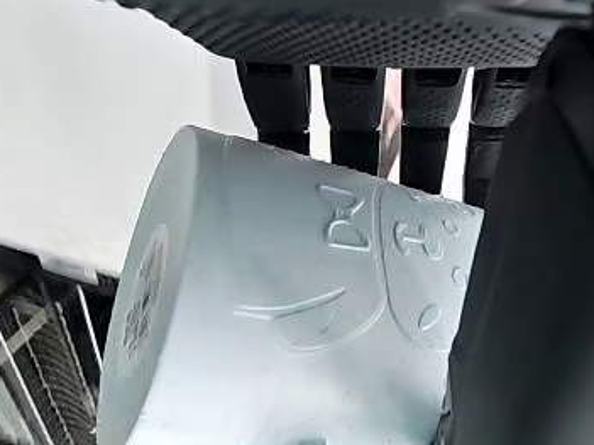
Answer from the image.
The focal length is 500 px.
Which one is closer to the lens, the spot at (x=420, y=63) or the spot at (x=137, y=63), in this image? -> The spot at (x=420, y=63) sits closer.
What's the length of the vector from the spot at (x=215, y=369) to the spot at (x=478, y=95)? Round it. -> It's about 3 in.
depth from camera for the spot at (x=212, y=38)
Round it. -> Estimated at 4 in.
From the camera's point of view, which is nearer: the spot at (x=478, y=95) or the spot at (x=418, y=435)? -> I'd say the spot at (x=418, y=435).
Tell me if the spot at (x=215, y=369) is nearer to the camera than 6.8 in. -> yes
Is the spot at (x=207, y=351) out past 5.8 in from the camera? -> no
